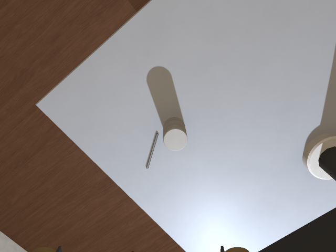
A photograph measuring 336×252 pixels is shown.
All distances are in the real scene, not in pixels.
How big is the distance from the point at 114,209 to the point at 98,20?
115.1 cm

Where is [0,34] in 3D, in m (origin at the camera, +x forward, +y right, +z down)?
(1.277, -0.852, -0.463)

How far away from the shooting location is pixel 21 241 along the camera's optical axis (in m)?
1.737

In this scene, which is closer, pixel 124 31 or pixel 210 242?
pixel 124 31

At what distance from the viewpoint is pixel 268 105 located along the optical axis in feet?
1.463

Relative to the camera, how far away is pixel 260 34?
40.5 centimetres

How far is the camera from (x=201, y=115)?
0.451 meters

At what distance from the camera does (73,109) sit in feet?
1.459

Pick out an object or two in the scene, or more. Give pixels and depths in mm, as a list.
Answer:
- cylinder (174, 134): 399 mm

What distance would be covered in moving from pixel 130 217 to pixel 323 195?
4.519 ft

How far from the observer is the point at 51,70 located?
1340 millimetres

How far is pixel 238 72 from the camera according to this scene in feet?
1.396

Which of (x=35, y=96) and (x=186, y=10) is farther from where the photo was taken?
(x=35, y=96)

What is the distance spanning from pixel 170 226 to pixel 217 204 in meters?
0.112

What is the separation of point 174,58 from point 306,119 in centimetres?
26.3

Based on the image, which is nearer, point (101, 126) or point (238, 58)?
point (238, 58)

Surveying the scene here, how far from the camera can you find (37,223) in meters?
1.685

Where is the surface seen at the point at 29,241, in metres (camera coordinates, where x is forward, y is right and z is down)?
(1.736, -0.955, 0.796)
